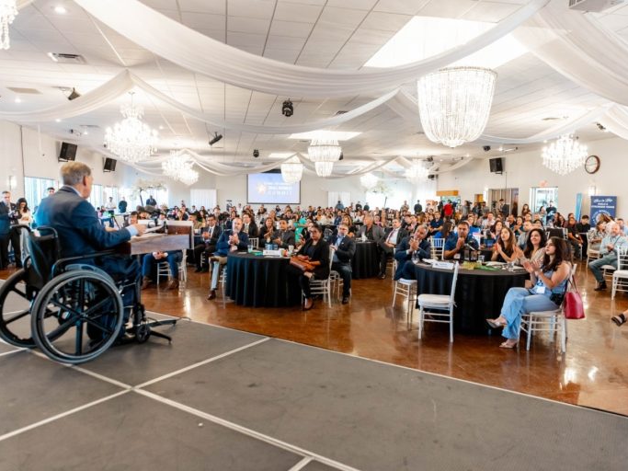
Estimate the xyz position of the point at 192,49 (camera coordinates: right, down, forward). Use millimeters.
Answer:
(-992, -1524, 3498)

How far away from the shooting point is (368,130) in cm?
1135

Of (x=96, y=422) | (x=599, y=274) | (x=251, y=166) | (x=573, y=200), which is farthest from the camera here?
(x=251, y=166)

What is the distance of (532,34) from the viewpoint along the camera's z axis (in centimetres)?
403

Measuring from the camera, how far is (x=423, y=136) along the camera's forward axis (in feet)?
40.5

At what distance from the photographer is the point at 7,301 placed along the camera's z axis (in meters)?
4.91

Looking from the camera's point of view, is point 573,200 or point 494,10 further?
point 573,200

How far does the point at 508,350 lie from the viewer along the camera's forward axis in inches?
171

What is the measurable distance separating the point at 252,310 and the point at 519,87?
5.71 meters

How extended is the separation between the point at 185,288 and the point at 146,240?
4.02 meters

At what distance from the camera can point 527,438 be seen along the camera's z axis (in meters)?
2.40

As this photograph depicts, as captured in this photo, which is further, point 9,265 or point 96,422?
point 9,265

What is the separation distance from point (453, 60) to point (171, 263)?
18.2ft

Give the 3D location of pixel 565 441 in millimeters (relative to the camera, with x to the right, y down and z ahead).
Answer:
(1432, 1168, 2385)

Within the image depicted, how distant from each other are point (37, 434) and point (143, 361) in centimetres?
106

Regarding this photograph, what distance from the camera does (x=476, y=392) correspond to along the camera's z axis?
3.01 meters

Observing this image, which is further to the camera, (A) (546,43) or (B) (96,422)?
(A) (546,43)

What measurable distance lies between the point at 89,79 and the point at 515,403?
24.8 ft

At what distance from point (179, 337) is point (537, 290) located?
3695 millimetres

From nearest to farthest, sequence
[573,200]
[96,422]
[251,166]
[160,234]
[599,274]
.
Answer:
[96,422] < [160,234] < [599,274] < [573,200] < [251,166]

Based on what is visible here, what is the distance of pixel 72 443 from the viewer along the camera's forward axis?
7.36ft

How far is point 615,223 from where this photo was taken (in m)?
7.29

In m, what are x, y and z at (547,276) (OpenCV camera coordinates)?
(2.41, 0.42, 4.33)
